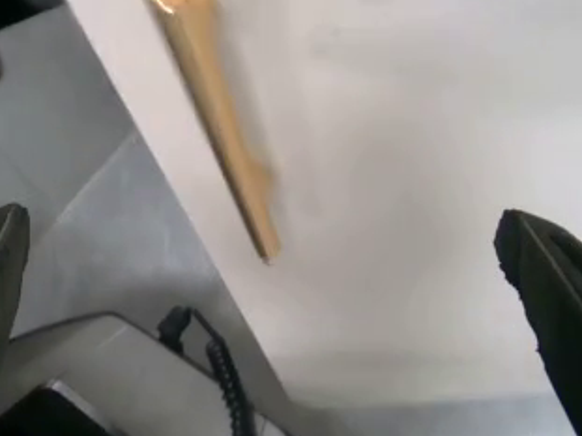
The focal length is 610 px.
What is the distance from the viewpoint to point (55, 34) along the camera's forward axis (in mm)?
832

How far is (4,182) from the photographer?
0.879 m

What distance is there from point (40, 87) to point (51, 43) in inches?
2.50

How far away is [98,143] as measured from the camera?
1.000 m

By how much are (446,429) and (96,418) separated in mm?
460

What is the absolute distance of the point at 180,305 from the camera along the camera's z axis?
2.892 ft

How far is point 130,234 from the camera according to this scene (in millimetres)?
949

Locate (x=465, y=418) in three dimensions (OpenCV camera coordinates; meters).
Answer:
(0.206, 0.241, 0.757)

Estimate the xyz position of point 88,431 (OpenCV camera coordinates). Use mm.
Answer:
(-279, 295, 813)

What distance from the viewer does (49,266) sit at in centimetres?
94.6

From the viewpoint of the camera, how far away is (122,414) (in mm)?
819

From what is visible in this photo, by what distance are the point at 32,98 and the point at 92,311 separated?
32.5 cm

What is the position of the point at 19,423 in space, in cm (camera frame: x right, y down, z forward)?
(-38.8, 29.5, 83.2)

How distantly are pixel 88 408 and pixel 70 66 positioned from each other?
49.6 centimetres

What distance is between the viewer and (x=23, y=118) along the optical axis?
0.856 m

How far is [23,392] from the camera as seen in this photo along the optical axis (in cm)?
85.1
